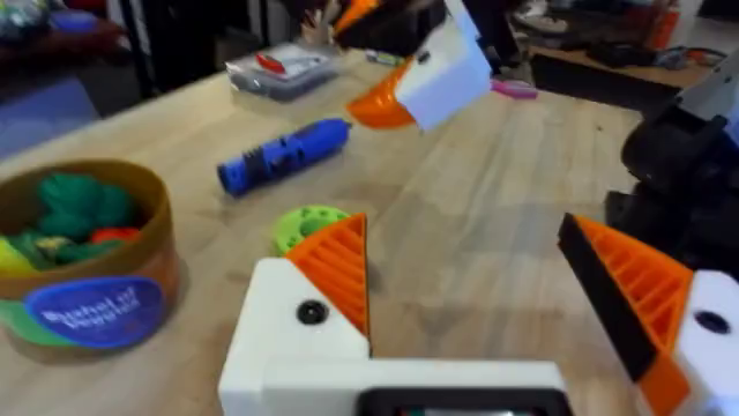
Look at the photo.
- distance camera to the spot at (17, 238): 27.8 centimeters
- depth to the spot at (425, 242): 45.9 centimeters
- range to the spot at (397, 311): 37.7 centimeters
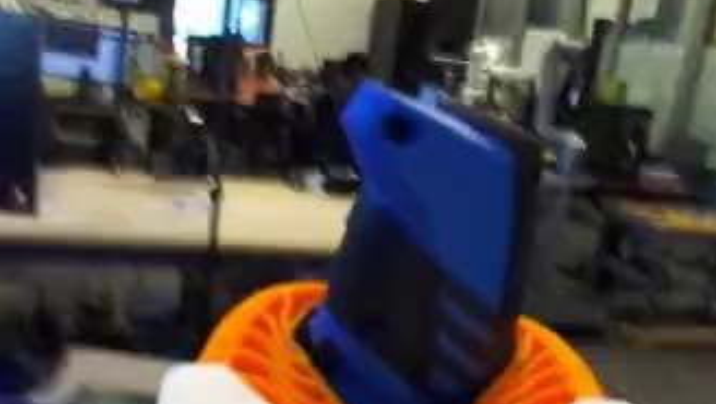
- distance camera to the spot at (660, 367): 385.8 centimeters
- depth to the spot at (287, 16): 648.7 centimeters
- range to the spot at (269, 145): 378.9 centimeters
